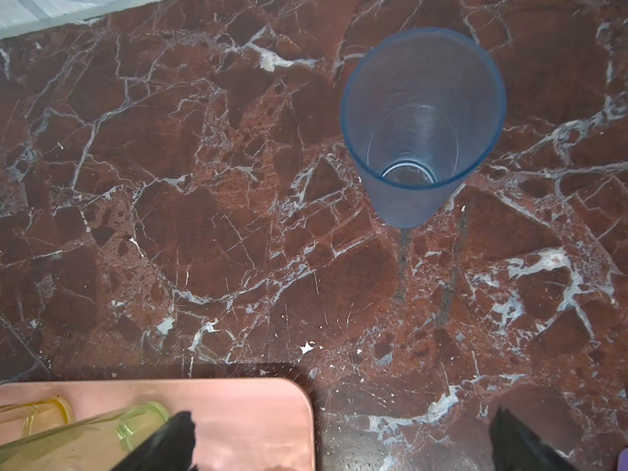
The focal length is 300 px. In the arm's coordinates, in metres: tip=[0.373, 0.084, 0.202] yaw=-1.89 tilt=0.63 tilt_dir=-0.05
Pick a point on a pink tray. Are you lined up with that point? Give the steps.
Pink tray: pixel (251, 416)
Spot straight below the gripper: (374, 343)
Error right in the image ≈ -0.121 m
Error up in the image ≈ -0.068 m
Image right, in the arm's axes = (cos(yaw), sin(yaw)) = (cos(-1.89), sin(-1.89)) = (-0.314, -0.949)
Image up, in the arm's axes = (-sin(yaw), cos(yaw)) = (0.949, -0.314)
Move = error right × image right + error up × image up = -0.121 × (-0.314, -0.949) + (-0.068) × (0.949, -0.314) = (-0.027, 0.136) m
Target = tip + move = (0.373, 0.084) + (-0.027, 0.136) = (0.346, 0.220) m
Length of the move = √((-0.027)² + 0.136²) = 0.139 m
Lined up (within 0.02 m)? 0.139 ≥ 0.02, so no
